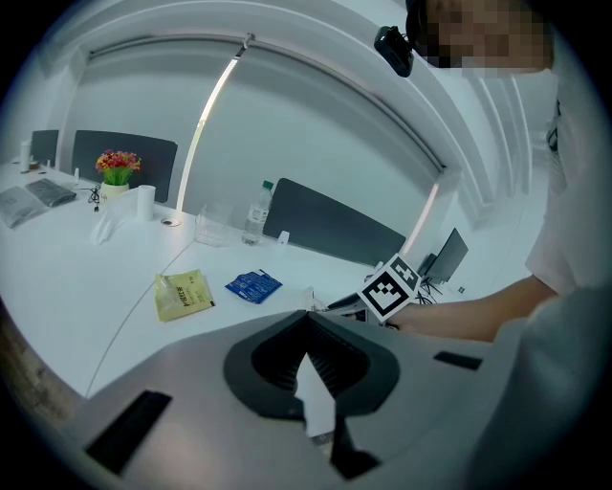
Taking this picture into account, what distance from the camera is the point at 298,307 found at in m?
0.310

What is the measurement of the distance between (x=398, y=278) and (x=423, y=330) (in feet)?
0.364

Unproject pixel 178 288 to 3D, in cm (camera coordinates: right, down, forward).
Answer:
(-22.6, 8.4, 20.0)

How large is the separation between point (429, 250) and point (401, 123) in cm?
99.4

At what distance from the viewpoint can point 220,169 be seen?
675 millimetres

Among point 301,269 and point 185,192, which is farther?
point 185,192

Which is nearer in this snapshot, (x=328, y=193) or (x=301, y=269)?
(x=301, y=269)

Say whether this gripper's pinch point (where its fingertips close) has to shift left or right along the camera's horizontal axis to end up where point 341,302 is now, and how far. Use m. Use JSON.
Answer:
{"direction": "right", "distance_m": 0.072}

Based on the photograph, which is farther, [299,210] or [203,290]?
[299,210]

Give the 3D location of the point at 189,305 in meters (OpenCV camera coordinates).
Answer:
(-0.194, 0.107, 0.191)

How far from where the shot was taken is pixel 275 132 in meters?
0.664

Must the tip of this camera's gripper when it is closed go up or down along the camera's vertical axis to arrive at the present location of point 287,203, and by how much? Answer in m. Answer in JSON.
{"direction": "up", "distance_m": 0.199}

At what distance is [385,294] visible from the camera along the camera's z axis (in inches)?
7.53

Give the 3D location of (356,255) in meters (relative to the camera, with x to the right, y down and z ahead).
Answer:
(0.259, 0.072, 0.732)

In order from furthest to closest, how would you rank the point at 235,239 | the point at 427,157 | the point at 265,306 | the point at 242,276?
the point at 427,157 > the point at 235,239 > the point at 242,276 > the point at 265,306

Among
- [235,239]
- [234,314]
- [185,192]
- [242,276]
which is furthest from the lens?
[185,192]

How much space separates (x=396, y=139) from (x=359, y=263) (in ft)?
2.983

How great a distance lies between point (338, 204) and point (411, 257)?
1.005m

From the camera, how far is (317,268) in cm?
53.0

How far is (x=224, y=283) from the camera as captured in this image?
10.99 inches

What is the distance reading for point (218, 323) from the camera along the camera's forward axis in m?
0.196

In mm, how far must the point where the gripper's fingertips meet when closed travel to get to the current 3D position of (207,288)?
247

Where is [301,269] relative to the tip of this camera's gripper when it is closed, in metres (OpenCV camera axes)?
(-0.024, 0.040, 0.365)

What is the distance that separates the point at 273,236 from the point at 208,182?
0.522 metres

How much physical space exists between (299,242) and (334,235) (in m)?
0.161

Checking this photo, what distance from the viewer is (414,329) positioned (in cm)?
18.7

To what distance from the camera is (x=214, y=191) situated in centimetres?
71.1
